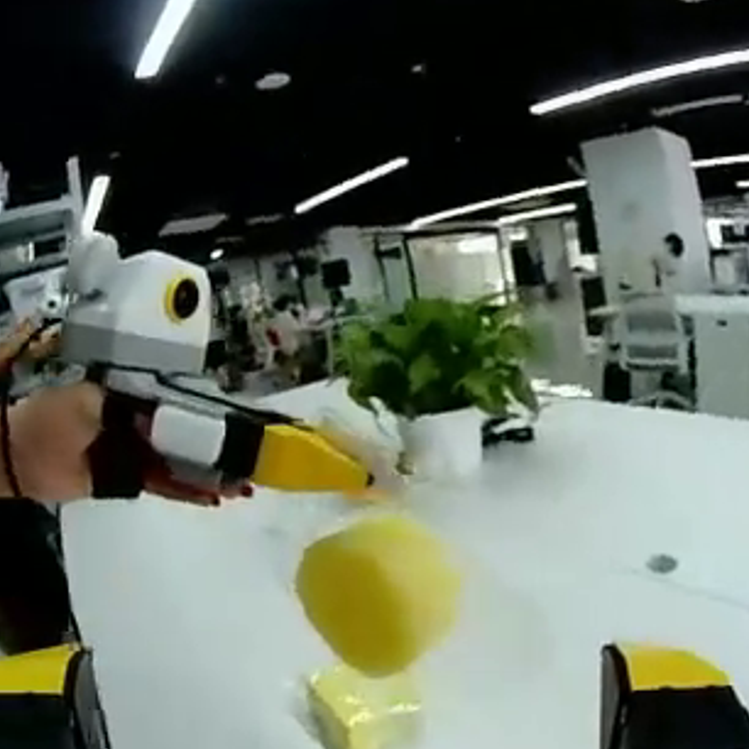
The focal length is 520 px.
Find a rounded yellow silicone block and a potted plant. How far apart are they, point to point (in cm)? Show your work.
Rounded yellow silicone block: at (378, 583), depth ≈ 21.5 cm
Potted plant: at (436, 363), depth ≈ 80.4 cm
Difference across the image ≈ 21.4 cm
Depth difference = 80.4 - 21.5 = 58.9 cm
Distance = √(difference across the image² + depth difference²) = √(21.4² + 58.9²) = 62.7 cm
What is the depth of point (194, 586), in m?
0.684
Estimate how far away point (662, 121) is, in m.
4.021
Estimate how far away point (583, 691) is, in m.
0.373
